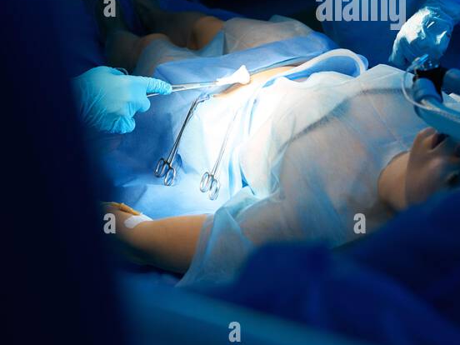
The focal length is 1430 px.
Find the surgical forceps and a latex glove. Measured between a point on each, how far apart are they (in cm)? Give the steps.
Surgical forceps: pixel (212, 174), depth ≈ 208.2 cm
Latex glove: pixel (115, 97), depth ≈ 211.8 cm
Offset across the image ≈ 18.4 cm
Depth offset = 211.8 - 208.2 = 3.6 cm
Straight-line distance = √(offset across the image² + depth offset²) = √(18.4² + 3.6²) = 18.7 cm
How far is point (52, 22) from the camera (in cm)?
95.1
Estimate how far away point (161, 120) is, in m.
2.18
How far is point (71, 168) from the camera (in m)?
0.96
